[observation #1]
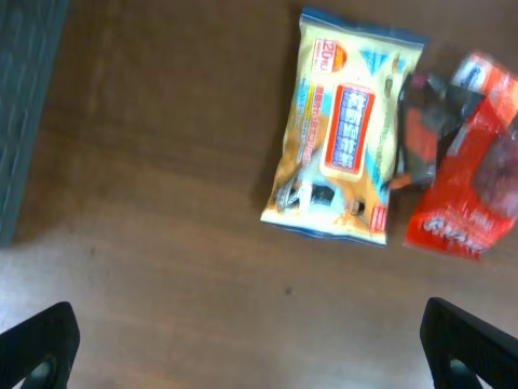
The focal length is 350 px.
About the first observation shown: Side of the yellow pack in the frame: right.
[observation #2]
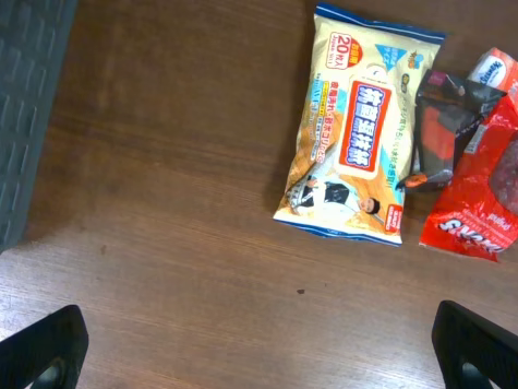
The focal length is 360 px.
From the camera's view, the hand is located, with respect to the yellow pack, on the left.
